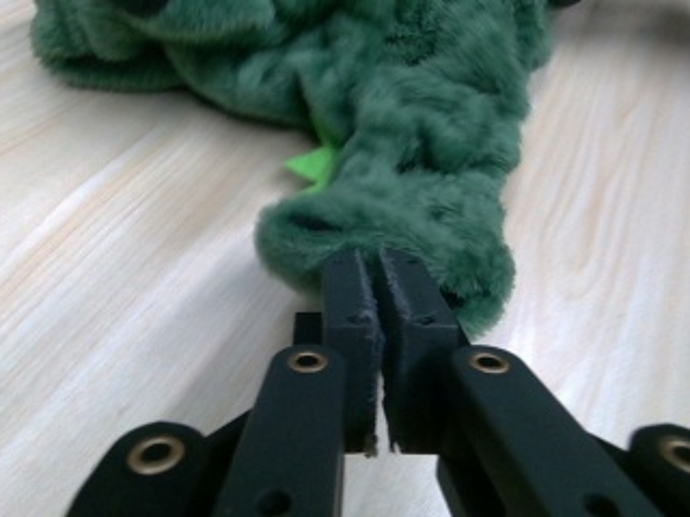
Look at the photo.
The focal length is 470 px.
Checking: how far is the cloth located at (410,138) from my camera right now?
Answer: 15 centimetres
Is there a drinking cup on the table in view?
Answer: No, there is no cup in view.
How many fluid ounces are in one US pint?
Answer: 16 fluid ounces
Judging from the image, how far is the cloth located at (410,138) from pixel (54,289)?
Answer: 12 centimetres
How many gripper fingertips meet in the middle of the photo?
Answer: Two
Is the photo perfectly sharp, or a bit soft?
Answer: A bit soft and blurry
